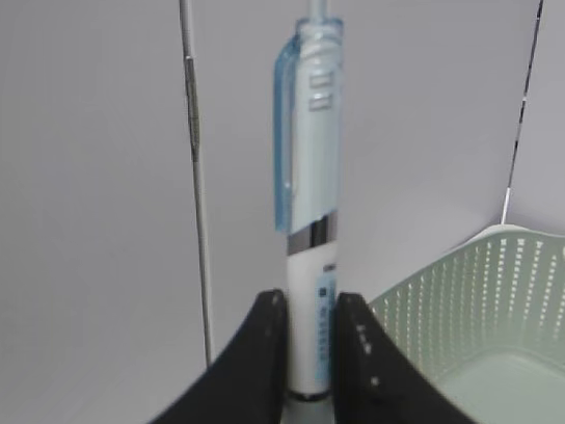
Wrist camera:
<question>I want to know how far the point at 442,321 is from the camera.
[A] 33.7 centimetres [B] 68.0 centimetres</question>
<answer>A</answer>
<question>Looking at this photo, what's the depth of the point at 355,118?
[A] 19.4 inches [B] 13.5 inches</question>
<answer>B</answer>
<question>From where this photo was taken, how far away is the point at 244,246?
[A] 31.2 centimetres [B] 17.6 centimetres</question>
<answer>A</answer>
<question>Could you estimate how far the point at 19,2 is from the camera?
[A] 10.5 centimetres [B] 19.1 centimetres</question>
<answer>B</answer>
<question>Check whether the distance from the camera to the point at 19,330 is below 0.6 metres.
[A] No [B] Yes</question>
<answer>B</answer>
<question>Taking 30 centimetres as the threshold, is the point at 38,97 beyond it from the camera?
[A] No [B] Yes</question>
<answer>A</answer>
